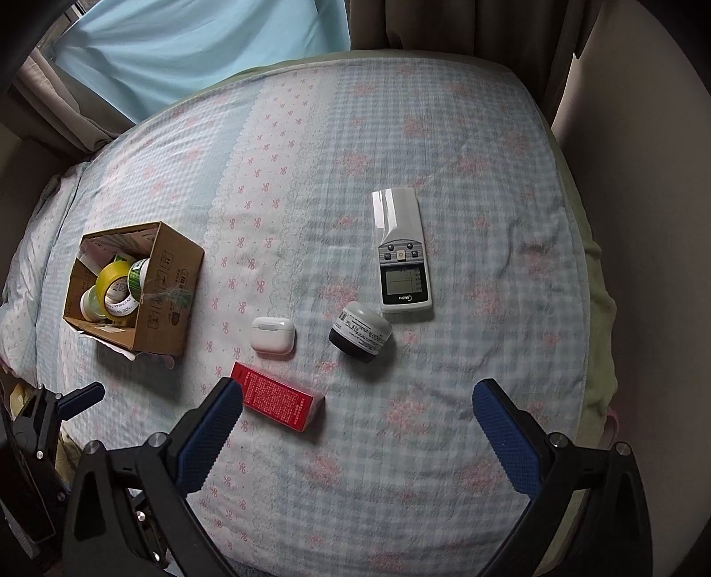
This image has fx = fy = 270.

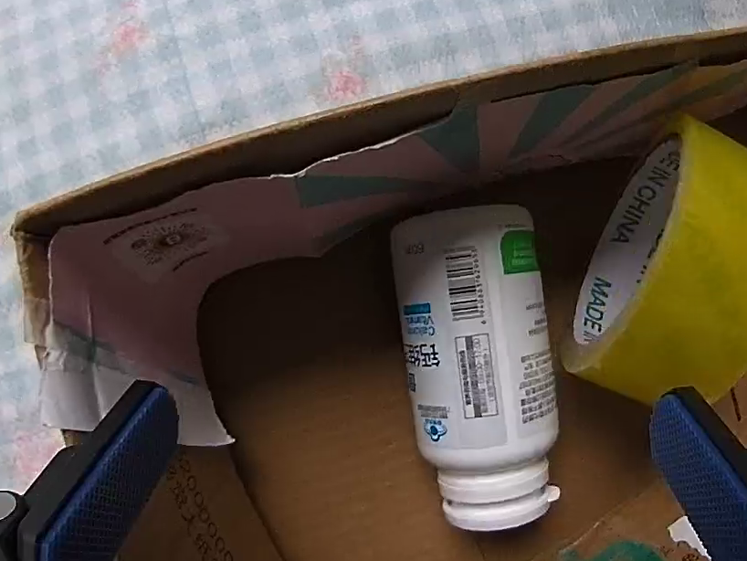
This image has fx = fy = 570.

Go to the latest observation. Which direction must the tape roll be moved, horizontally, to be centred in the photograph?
left

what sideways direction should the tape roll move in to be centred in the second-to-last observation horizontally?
right

